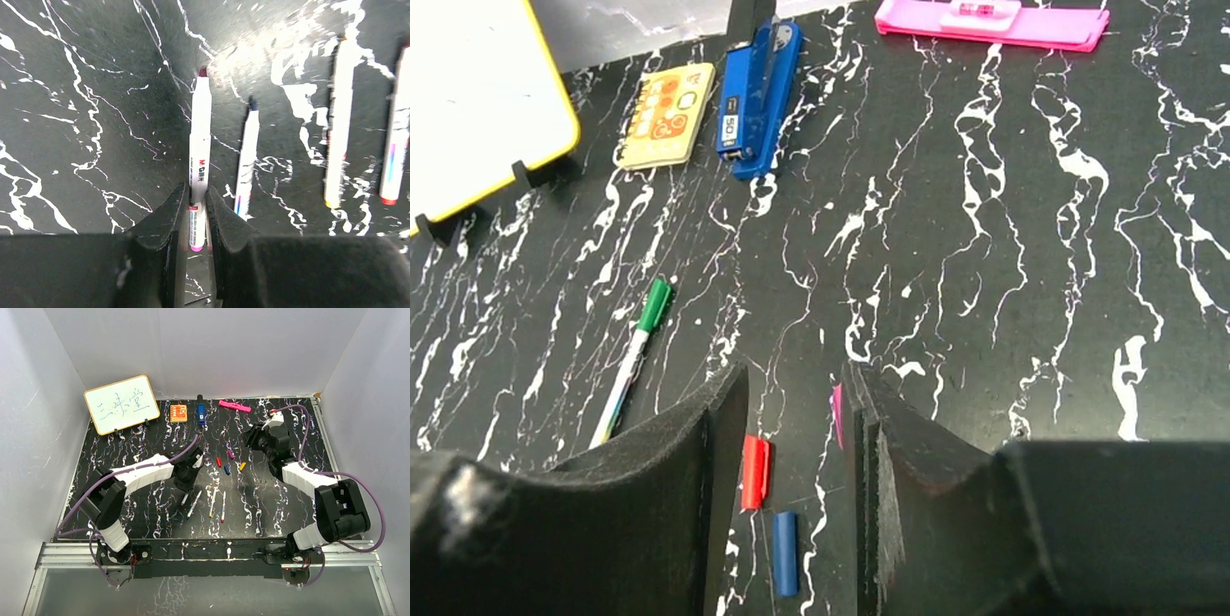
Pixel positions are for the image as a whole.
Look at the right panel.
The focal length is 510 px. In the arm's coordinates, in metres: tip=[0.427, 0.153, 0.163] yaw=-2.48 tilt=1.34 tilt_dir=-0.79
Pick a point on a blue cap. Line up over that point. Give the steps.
Blue cap: pixel (784, 552)
Going straight down, the gripper lands at: (922, 445)
Offset right in the picture ≈ -0.078 m
Offset up in the picture ≈ -0.052 m
Picture right, in the arm's axes = (cos(yaw), sin(yaw)) = (cos(-2.48), sin(-2.48)) = (-0.789, -0.614)
Picture up, in the arm's axes = (-sin(yaw), cos(yaw)) = (0.614, -0.789)
Move = offset right × picture right + offset up × picture up = -0.078 × (-0.789, -0.614) + (-0.052) × (0.614, -0.789) = (0.030, 0.089) m
Goal = tip + move = (0.427, 0.153) + (0.030, 0.089) = (0.457, 0.242) m
Distance to move = √(0.030² + 0.089²) = 0.094 m
Lined up already (within 0.02 m)? 0.094 ≥ 0.02, so no
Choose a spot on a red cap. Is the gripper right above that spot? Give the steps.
Red cap: pixel (753, 472)
Going straight down, the gripper lands at: (922, 445)
Offset right in the picture ≈ -0.099 m
Offset up in the picture ≈ -0.009 m
Picture right, in the arm's axes = (cos(yaw), sin(yaw)) = (cos(-2.48), sin(-2.48)) = (-0.789, -0.614)
Picture up, in the arm's axes = (-sin(yaw), cos(yaw)) = (0.614, -0.789)
Move = offset right × picture right + offset up × picture up = -0.099 × (-0.789, -0.614) + (-0.009) × (0.614, -0.789) = (0.073, 0.068) m
Goal = tip + move = (0.427, 0.153) + (0.073, 0.068) = (0.500, 0.221) m
Distance to move = √(0.073² + 0.068²) = 0.100 m
Lined up (within 0.02 m)? 0.100 ≥ 0.02, so no
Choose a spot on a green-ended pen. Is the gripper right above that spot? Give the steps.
Green-ended pen: pixel (635, 352)
Going straight down, the gripper lands at: (922, 445)
Offset right in the picture ≈ -0.205 m
Offset up in the picture ≈ 0.082 m
Picture right, in the arm's axes = (cos(yaw), sin(yaw)) = (cos(-2.48), sin(-2.48)) = (-0.789, -0.614)
Picture up, in the arm's axes = (-sin(yaw), cos(yaw)) = (0.614, -0.789)
Move = offset right × picture right + offset up × picture up = -0.205 × (-0.789, -0.614) + 0.082 × (0.614, -0.789) = (0.212, 0.061) m
Goal = tip + move = (0.427, 0.153) + (0.212, 0.061) = (0.639, 0.214) m
Distance to move = √(0.212² + 0.061²) = 0.221 m
Lined up (within 0.02 m)? 0.221 ≥ 0.02, so no
